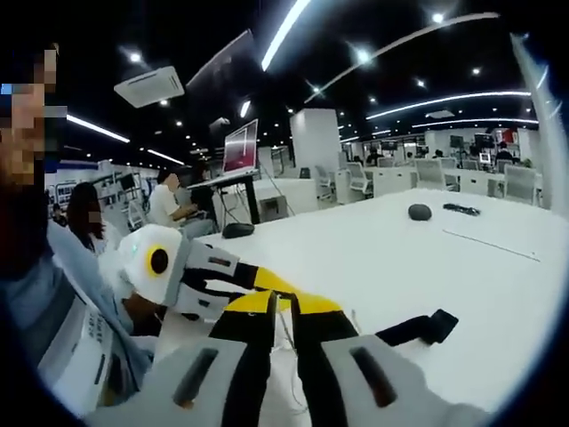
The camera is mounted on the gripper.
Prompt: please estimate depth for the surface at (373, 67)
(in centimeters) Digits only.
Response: 237.4

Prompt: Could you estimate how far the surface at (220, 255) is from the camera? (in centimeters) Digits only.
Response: 17.9

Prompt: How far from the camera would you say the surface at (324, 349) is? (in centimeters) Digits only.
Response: 5.4

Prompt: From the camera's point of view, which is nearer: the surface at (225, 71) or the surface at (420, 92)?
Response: surface at (225, 71)

